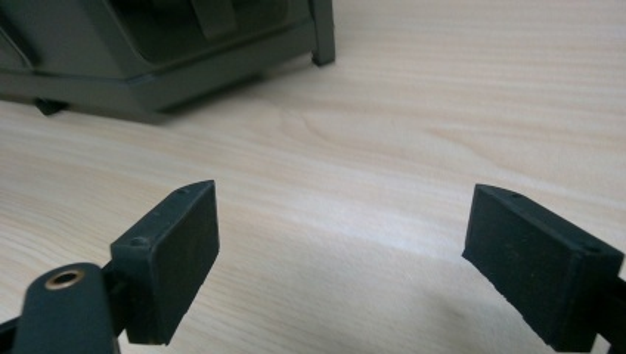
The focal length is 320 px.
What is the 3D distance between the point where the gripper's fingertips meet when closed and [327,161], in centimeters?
1.6

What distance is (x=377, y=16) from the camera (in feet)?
0.647

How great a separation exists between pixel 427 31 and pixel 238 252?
0.506ft

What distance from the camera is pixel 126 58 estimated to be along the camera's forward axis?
0.121 m

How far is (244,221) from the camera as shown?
0.109 m

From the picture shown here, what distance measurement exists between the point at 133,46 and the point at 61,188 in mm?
67

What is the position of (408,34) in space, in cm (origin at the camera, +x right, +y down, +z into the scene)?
(5.3, -7.9, 17.7)

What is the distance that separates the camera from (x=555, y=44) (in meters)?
0.148

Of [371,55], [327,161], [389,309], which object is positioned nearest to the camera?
[389,309]

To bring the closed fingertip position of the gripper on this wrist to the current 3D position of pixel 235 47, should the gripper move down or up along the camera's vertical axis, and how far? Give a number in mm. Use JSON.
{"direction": "up", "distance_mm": 63}

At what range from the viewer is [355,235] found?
99 millimetres

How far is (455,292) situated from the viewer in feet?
0.272

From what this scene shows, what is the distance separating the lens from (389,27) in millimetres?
186

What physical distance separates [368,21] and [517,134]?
11.9 cm

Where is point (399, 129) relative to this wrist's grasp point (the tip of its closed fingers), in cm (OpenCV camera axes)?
(2.6, -2.5, 1.5)

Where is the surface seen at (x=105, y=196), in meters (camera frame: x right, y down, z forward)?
(-0.082, 0.008, 0.126)

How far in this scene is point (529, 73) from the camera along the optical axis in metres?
0.138

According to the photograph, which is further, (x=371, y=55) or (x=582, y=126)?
(x=371, y=55)

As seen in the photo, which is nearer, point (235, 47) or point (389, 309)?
point (389, 309)

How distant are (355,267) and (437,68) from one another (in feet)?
0.353

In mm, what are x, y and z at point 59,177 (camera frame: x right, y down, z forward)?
(-110, 0, 138)

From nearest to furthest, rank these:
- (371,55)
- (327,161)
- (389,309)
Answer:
1. (389,309)
2. (327,161)
3. (371,55)

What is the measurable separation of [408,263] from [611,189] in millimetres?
66

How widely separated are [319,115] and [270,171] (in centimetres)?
3.6

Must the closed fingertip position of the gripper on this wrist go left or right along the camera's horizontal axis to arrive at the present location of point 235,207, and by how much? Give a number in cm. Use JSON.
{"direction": "left", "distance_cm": 3.6}

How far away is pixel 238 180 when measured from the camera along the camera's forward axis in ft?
0.400

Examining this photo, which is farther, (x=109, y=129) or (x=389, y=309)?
(x=109, y=129)
